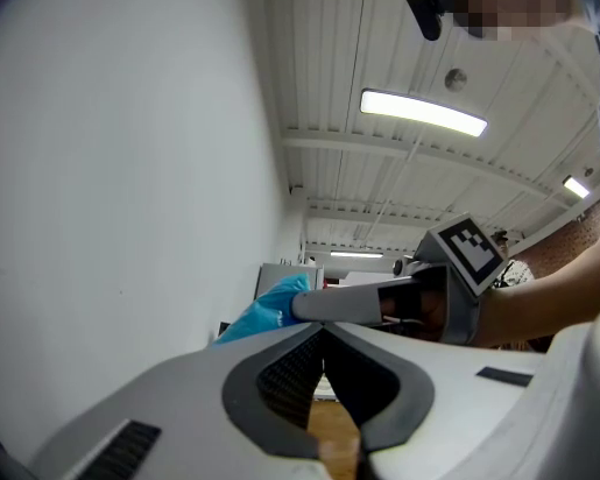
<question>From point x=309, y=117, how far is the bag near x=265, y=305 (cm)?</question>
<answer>Around 193.1 cm</answer>
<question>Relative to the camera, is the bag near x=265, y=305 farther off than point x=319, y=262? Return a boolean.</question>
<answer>False</answer>
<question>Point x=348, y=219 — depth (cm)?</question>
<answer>Around 287.9 cm</answer>
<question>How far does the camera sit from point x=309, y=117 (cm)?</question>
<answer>Around 156.7 cm</answer>
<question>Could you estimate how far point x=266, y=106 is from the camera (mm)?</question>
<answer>Around 1186 mm</answer>
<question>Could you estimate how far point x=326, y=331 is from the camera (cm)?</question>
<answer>Around 9.5 cm</answer>
